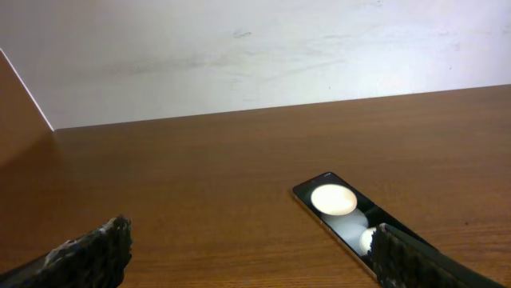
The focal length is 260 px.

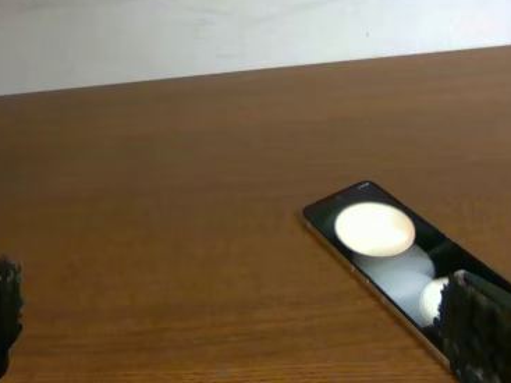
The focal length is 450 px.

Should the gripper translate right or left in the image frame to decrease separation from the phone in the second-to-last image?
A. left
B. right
B
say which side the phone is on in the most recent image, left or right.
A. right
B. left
A
